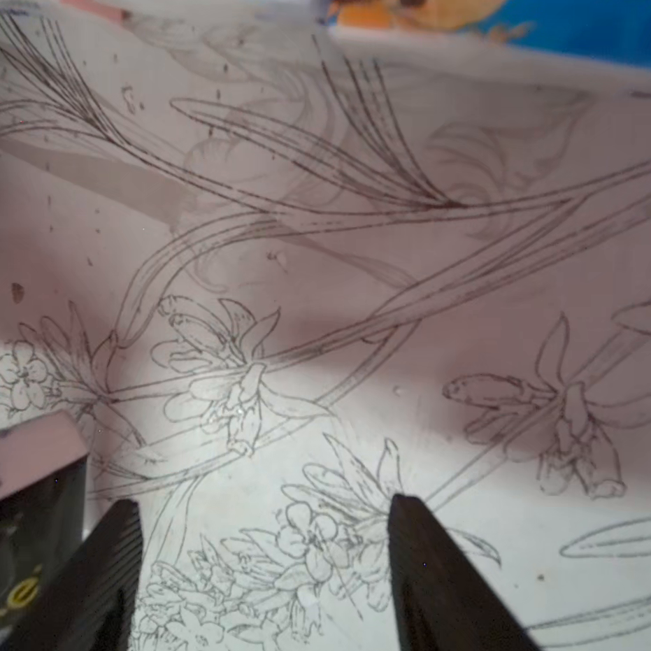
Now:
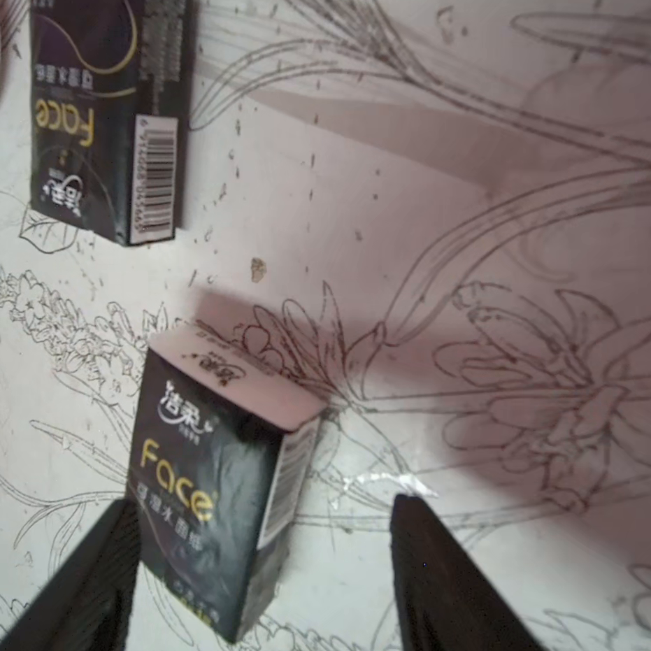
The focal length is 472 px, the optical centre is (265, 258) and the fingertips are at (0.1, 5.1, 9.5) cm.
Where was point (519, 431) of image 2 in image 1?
[209, 403]
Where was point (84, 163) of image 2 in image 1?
out of view
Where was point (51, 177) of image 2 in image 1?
out of view
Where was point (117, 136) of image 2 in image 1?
out of view
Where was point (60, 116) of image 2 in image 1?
out of view
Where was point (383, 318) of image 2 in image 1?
[114, 327]
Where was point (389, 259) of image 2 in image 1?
[113, 280]
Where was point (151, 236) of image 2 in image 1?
out of view
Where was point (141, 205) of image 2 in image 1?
out of view
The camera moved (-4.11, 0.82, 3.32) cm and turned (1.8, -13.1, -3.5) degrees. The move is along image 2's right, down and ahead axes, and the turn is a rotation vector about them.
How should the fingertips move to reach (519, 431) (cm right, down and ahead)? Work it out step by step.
Match in image 1: (209, 403)
Lens distortion: small
Without the rotation = (209, 403) rotated by (-1.8, 13.1, 3.5) degrees = (308, 419)
Parallax in x = 308 - 519 = -211 px
Pixels from centre = 308 - 265 = 43 px
Depth = (focal length * move right - pixels from centre * move ahead) / parallax = (472 * (-4.11) - 43 * 3.32) / (-211) = (-1939.92 - 142.76) / (-211) = -2082.68 / (-211) = 9.9 cm
Right of the camera ~ 5.3 cm
Down from the camera ~ 3.4 cm
From the fingertips = (right, down, depth) - fingertips = (5.3, 3.4, 9.9) - (0.1, 5.1, 9.5) = (5.2, -1.7, 0.4) cm
Would the fingertips close on that exact spot? no
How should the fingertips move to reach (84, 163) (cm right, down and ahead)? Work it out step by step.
Match in image 1: out of view, so can't triangulate
Estimated depth ~ 12.4 cm
Right of the camera ~ -4.8 cm
Down from the camera ~ -2.3 cm
From the fingertips = (right, down, depth) - fingertips = (-4.8, -2.3, 12.4) - (0.1, 5.1, 9.5) = (-4.9, -7.4, 2.9) cm
Would the fingertips close on that exact spot? no
